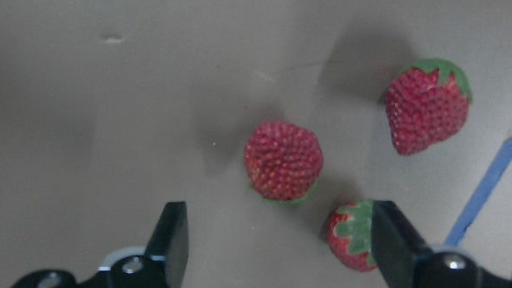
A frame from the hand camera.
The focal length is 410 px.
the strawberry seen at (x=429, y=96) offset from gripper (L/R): 5.5 cm right.
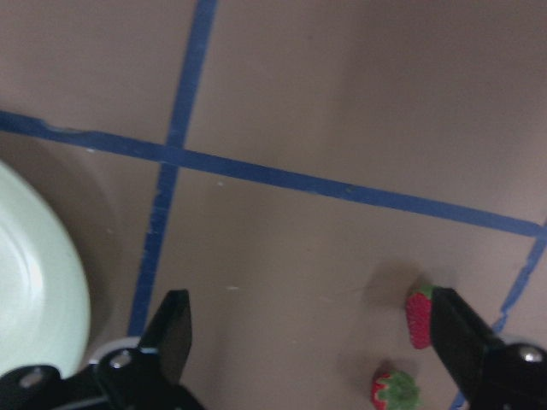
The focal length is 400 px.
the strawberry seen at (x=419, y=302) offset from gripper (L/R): 7.0 cm right.
